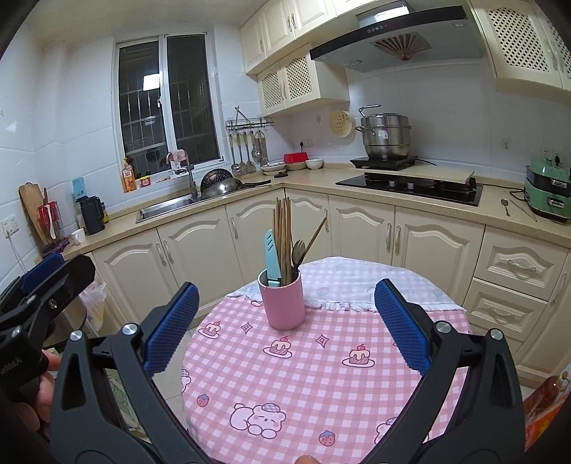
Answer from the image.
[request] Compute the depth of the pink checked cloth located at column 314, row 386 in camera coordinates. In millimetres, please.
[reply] 270
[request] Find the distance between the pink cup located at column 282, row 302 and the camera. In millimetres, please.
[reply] 378
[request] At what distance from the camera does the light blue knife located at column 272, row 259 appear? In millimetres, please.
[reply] 430
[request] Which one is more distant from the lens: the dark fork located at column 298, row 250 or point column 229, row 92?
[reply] point column 229, row 92
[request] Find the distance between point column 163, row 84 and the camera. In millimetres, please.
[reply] 1368
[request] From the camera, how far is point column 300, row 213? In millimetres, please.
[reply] 1436
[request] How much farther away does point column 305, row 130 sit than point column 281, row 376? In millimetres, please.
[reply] 1639
